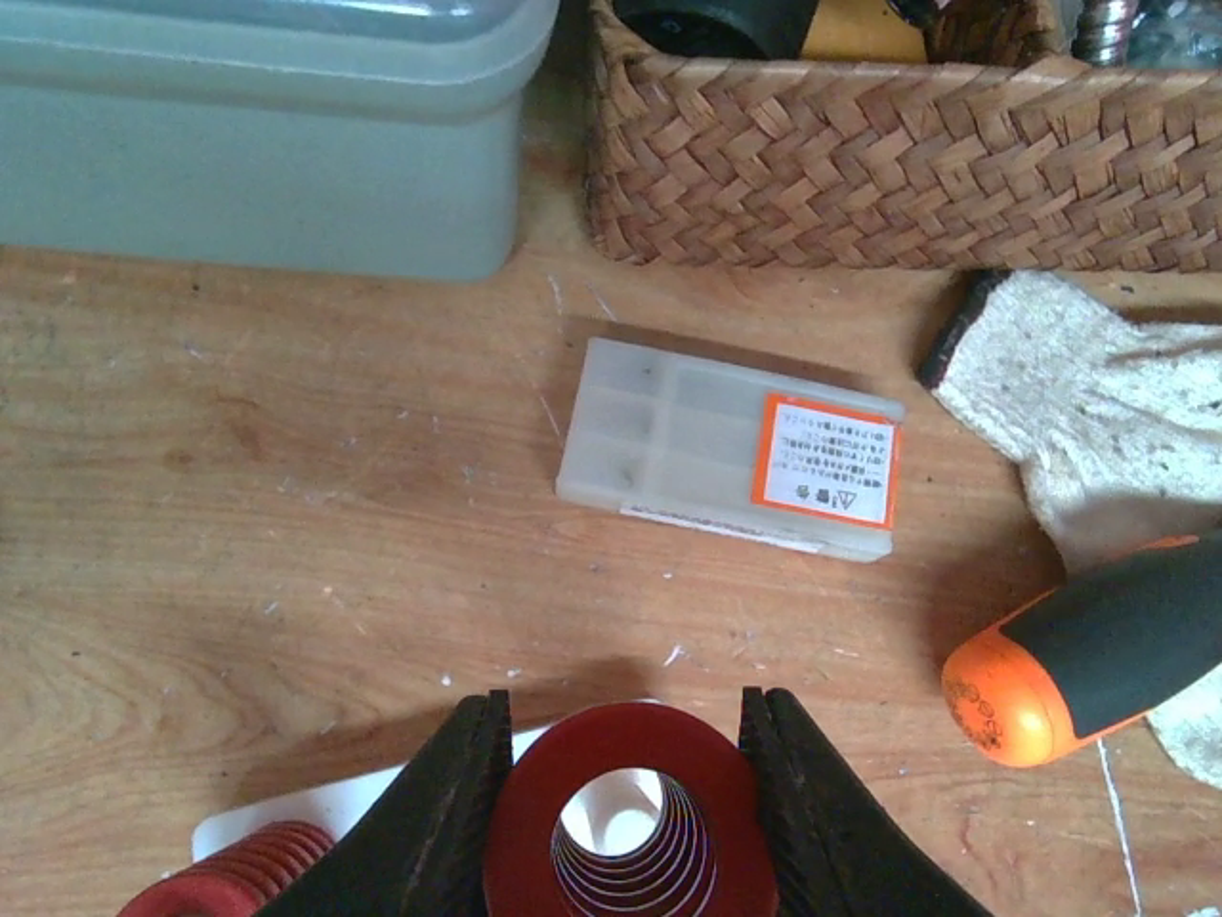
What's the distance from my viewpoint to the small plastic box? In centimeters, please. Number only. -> 21.5
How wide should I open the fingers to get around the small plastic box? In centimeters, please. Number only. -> 4.9
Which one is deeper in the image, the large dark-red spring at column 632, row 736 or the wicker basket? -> wicker basket
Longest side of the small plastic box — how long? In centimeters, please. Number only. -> 9.6
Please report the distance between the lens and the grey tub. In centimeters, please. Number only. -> 15.3
